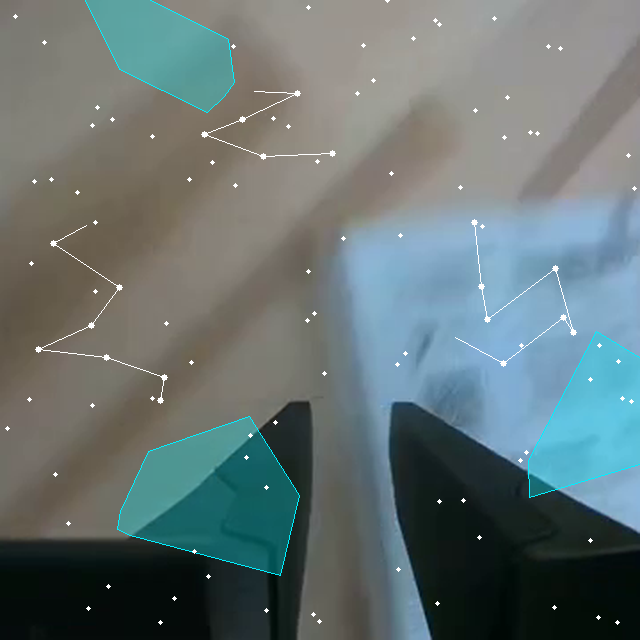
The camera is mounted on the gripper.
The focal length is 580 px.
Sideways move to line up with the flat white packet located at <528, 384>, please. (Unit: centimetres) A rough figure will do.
right 4

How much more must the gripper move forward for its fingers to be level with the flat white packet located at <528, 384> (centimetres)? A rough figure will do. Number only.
3

